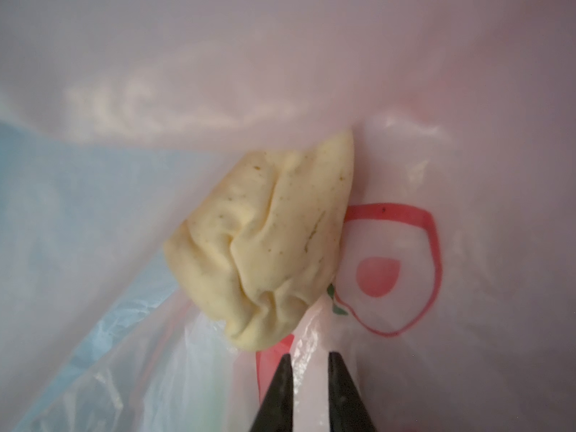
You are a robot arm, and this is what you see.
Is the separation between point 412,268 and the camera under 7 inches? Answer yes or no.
Yes.

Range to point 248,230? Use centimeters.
7.8 centimeters.

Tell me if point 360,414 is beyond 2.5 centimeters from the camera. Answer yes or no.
Yes.

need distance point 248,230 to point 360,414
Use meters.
0.057 meters.

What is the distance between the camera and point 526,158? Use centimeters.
5.4 centimeters.

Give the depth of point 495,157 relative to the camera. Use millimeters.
59 millimeters.

